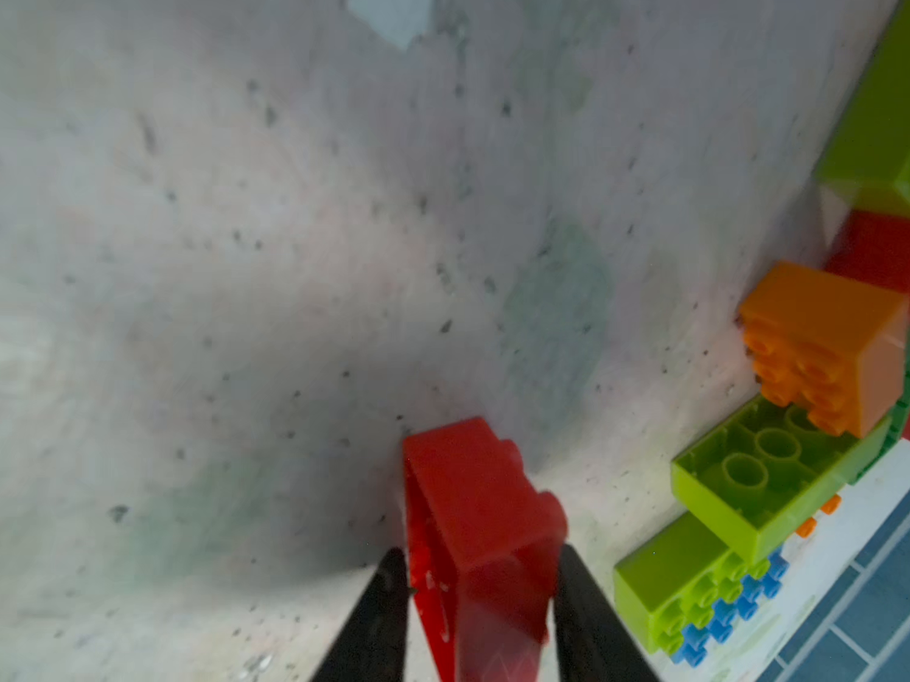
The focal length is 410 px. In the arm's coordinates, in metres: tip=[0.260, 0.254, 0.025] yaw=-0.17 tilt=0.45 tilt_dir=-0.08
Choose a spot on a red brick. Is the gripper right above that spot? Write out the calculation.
Red brick: pixel (482, 507)
Where the gripper would land: (473, 562)
Gap right in the image ≈ -0.003 m
Gap up in the image ≈ 0.027 m
Image right, in the arm's axes = (cos(yaw), sin(yaw)) = (cos(-0.17), sin(-0.17)) = (0.986, -0.169)
Image up, in the arm's axes = (-sin(yaw), cos(yaw)) = (0.169, 0.986)
Move = gap right × image right + gap up × image up = -0.003 × (0.986, -0.169) + 0.027 × (0.169, 0.986) = (0.002, 0.027) m
New position = tip + move = (0.260, 0.254) + (0.002, 0.027) = (0.262, 0.281) m
Length of the move = √(0.002² + 0.027²) = 0.027 m
Lined up (within 0.02 m)? 0.027 ≥ 0.02, so no
